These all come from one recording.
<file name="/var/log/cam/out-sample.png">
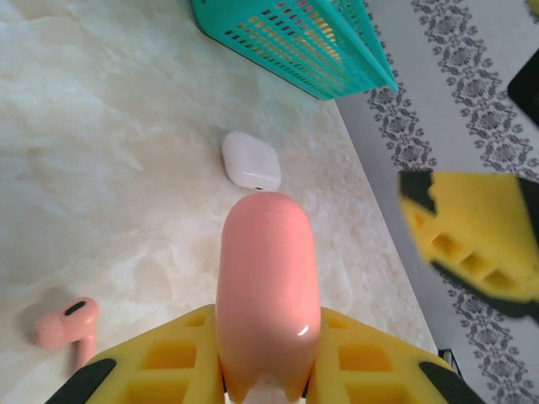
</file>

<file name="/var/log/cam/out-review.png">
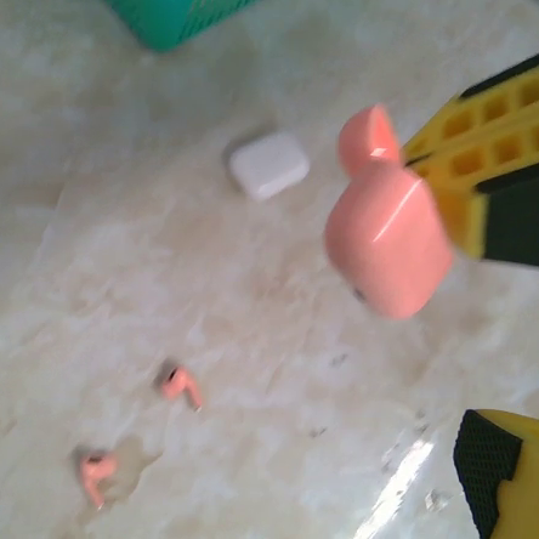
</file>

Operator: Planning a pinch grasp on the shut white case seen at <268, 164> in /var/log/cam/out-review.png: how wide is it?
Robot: The shut white case seen at <268, 164> in /var/log/cam/out-review.png: about 5.9 cm.
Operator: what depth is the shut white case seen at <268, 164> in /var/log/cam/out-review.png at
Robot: Looks like 36.0 cm.
